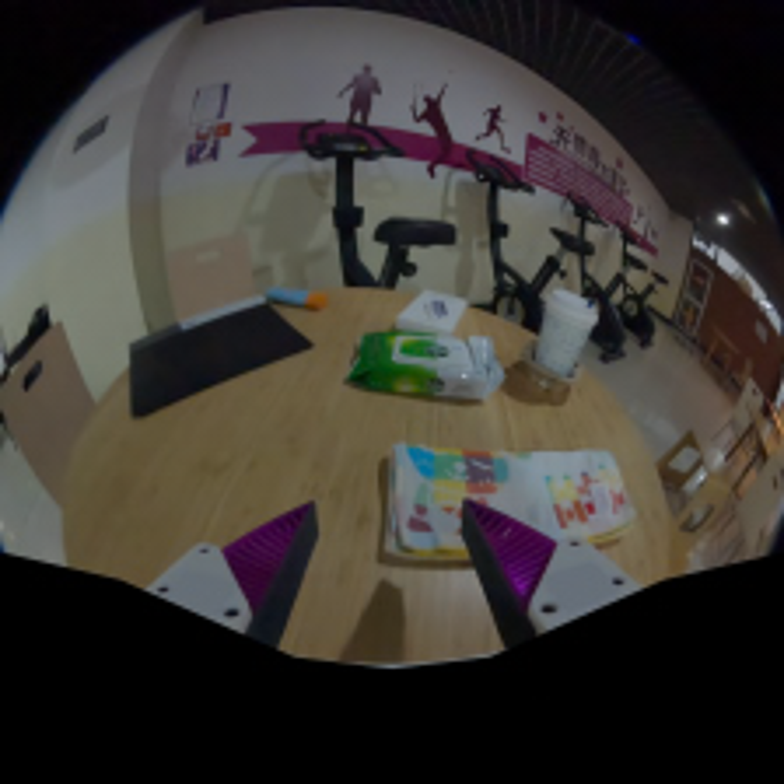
Operator: Given the colourful printed towel near x=502, y=498 and the white packet near x=435, y=313, return the one closer to the camera.
Robot: colourful printed towel
Operator: Out of the green wipes pack near x=421, y=365 and the round wooden table near x=246, y=474, which is closer in?
Robot: round wooden table
Operator: How far from the round wooden table near x=246, y=474 is the dark mat near x=211, y=355 (metres)? Leave out the unit.
Robot: 0.256
Operator: please estimate depth for the dark mat near x=211, y=355
Answer in metres. Leave out the unit.
Robot: 0.440
Operator: How far away from the viewer does the white cup near x=565, y=330 sit (metres)? Leave out the unit.
Robot: 0.397
